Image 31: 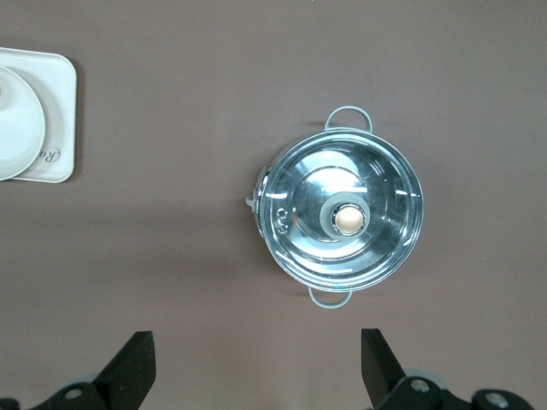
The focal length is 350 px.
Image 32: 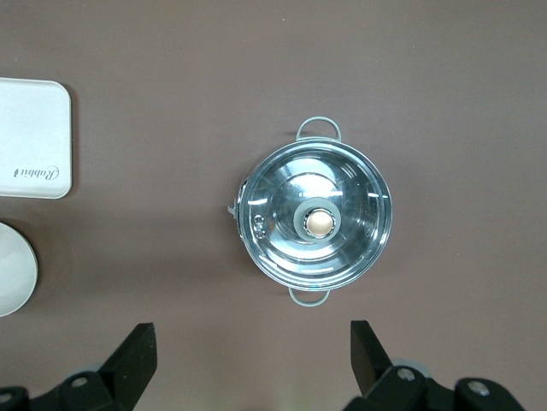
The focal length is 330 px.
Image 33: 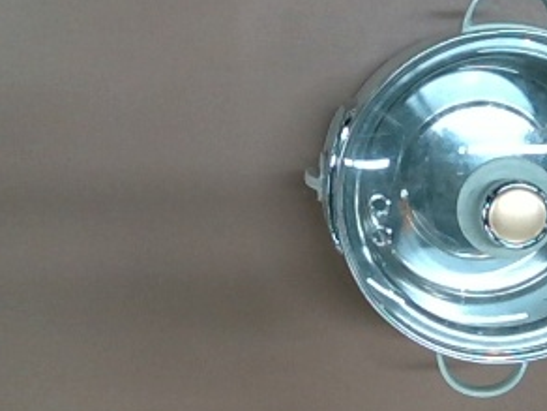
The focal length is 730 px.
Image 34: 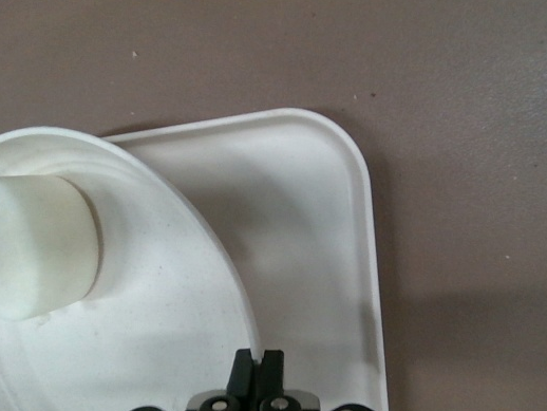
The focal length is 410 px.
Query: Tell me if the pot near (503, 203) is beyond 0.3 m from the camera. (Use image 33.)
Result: Yes.
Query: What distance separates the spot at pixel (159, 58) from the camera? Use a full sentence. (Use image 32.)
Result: The distance between the lens and the spot at pixel (159, 58) is 0.615 m.
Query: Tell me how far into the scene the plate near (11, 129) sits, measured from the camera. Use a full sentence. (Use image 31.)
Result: Seen from the camera, the plate near (11, 129) lies at a depth of 0.623 m.
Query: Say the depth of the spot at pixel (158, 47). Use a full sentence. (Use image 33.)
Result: From the lens, the spot at pixel (158, 47) is about 0.645 m away.
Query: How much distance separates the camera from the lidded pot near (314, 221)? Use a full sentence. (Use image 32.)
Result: The lidded pot near (314, 221) lies at roughly 0.468 m from the camera.
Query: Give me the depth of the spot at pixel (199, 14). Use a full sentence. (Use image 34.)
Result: The camera depth at the spot at pixel (199, 14) is 0.189 m.
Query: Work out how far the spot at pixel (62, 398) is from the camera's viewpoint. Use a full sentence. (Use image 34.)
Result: The spot at pixel (62, 398) is at a depth of 0.236 m.
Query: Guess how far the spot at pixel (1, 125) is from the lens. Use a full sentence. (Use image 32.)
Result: The distance from the camera to the spot at pixel (1, 125) comes out to 0.625 m.
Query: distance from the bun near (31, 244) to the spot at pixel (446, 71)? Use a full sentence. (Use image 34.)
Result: The segment joining the bun near (31, 244) and the spot at pixel (446, 71) has a length of 0.197 m.
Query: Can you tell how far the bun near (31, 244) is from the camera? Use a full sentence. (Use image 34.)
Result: The bun near (31, 244) appears at a camera distance of 0.190 m.
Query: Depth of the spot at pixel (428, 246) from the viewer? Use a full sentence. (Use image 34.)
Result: The estimated depth of the spot at pixel (428, 246) from the camera is 0.172 m.
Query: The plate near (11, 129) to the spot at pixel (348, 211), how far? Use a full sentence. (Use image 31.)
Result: Between the plate near (11, 129) and the spot at pixel (348, 211), the distance is 0.597 m.
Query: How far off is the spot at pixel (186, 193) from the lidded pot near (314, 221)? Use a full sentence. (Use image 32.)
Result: Going straight from the lidded pot near (314, 221) to the spot at pixel (186, 193) covers 0.297 m.
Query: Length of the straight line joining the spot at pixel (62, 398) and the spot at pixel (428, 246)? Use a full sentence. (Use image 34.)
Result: A string stretched from the spot at pixel (62, 398) to the spot at pixel (428, 246) would measure 0.221 m.
